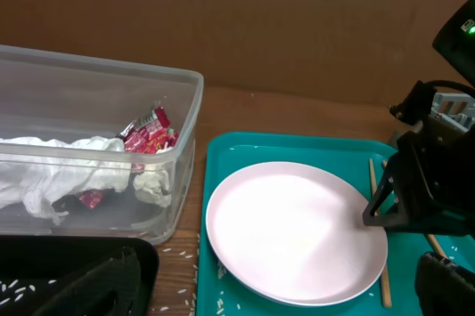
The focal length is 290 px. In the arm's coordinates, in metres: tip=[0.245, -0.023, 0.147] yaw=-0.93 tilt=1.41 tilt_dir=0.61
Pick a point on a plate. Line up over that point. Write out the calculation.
Plate: at (296, 231)
Going straight down, the gripper lands: below the picture
Offset right in the picture: about 0.048 m
Offset up in the picture: about 0.150 m
Picture right, in the arm's axes = (cos(yaw), sin(yaw)) = (cos(-0.93), sin(-0.93)) = (0.598, -0.802)
Picture up, in the arm's axes = (-sin(yaw), cos(yaw)) = (0.802, 0.598)
Move = offset right * picture right + offset up * picture up = 0.048 * (0.598, -0.802) + 0.150 * (0.802, 0.598) = (0.149, 0.051) m
Goal = tip + move = (0.245, -0.023) + (0.149, 0.051) = (0.394, 0.028) m
Distance to move = sqrt(0.149^2 + 0.051^2) = 0.157 m
Already lined up (within 0.02 m)? 0.157 >= 0.02, so no
